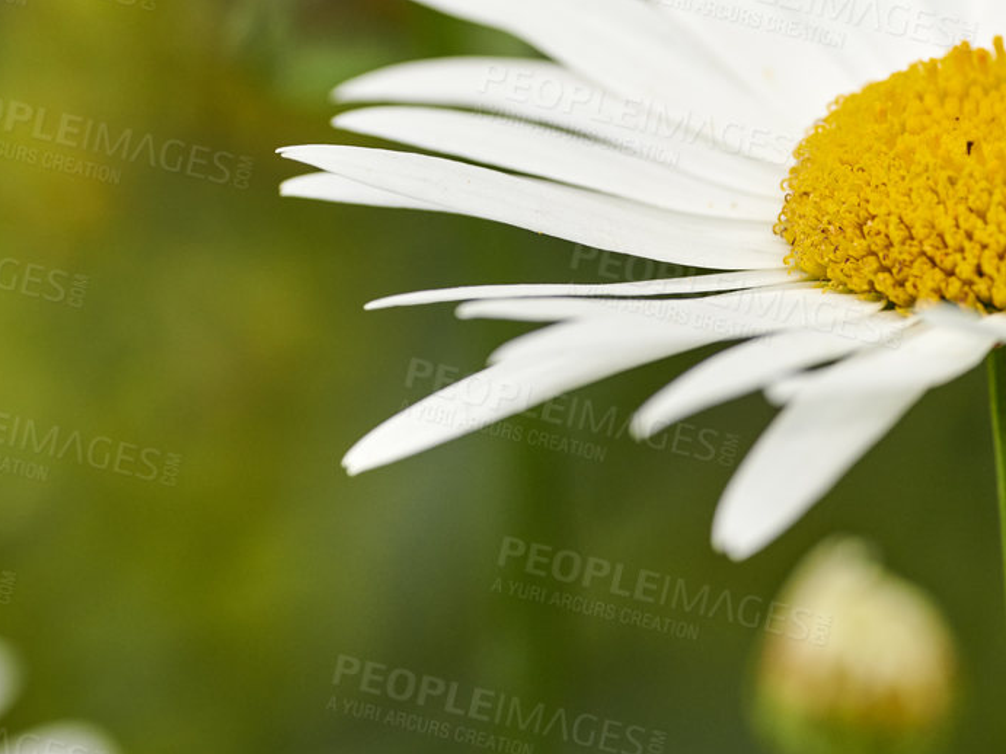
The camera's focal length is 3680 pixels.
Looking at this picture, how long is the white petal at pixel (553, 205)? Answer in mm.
approx. 22 millimeters
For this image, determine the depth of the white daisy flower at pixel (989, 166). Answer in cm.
approx. 15.9 centimeters
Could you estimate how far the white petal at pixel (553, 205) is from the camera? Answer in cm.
approx. 16.2 centimeters
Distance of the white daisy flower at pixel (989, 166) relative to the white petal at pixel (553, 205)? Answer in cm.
approx. 1.9 centimeters
